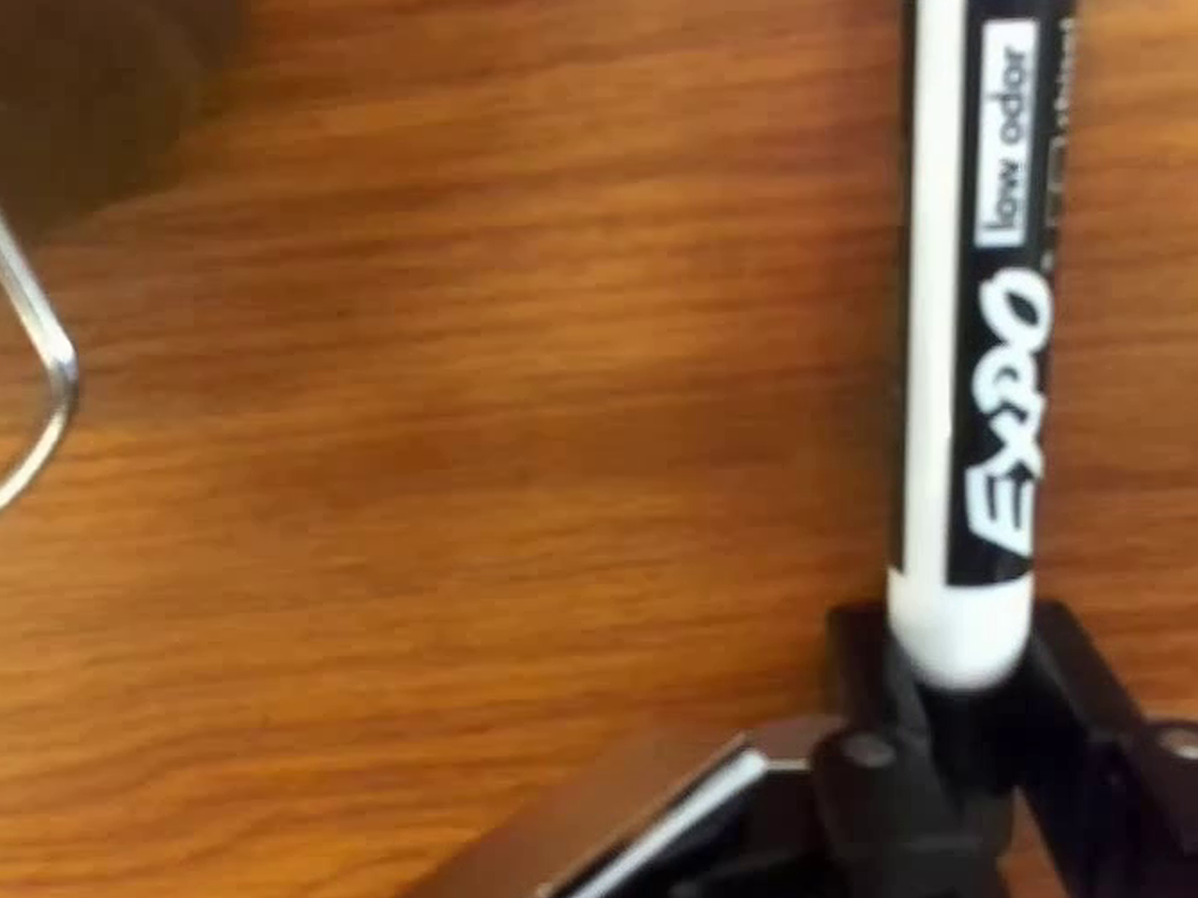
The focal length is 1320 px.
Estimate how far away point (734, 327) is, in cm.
16.3
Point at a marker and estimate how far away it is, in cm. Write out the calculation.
Position in the image: (974, 323)
Edges: (904, 290), (1053, 294)
Size in the image = √((1053 - 904)² + (294 - 290)²) = 149 px
Physical size ≈ 1.5 cm
Depth = focal length · physical size / size in the image = 1320 · 1.5 / 149 = 13.3 cm
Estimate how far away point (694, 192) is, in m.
0.157
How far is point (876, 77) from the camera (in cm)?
15.1
